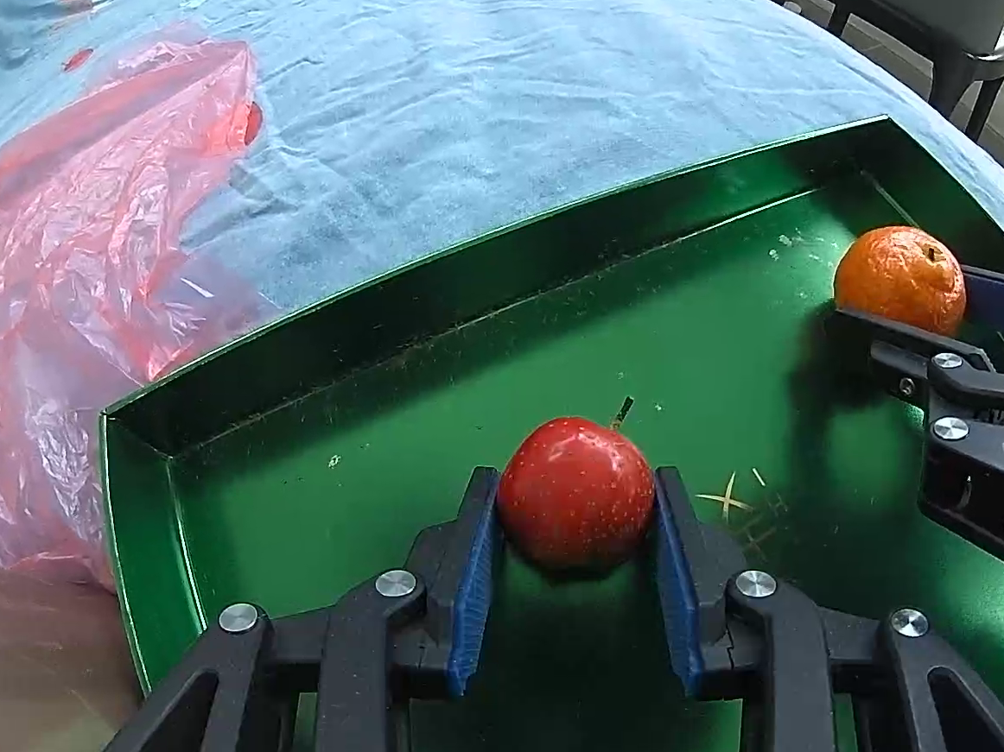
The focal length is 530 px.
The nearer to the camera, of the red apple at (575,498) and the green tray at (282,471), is the red apple.
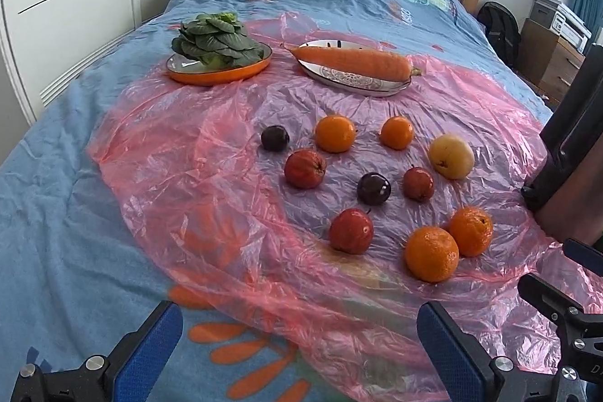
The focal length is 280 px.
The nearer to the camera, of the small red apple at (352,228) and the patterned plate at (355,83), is the small red apple.
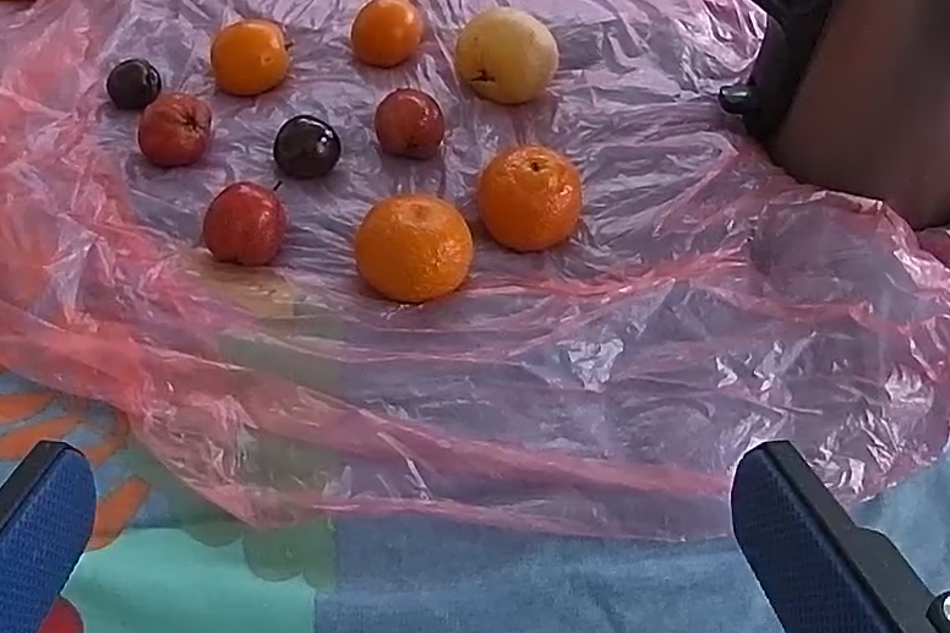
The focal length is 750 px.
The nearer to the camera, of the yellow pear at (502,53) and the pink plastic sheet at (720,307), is the pink plastic sheet.
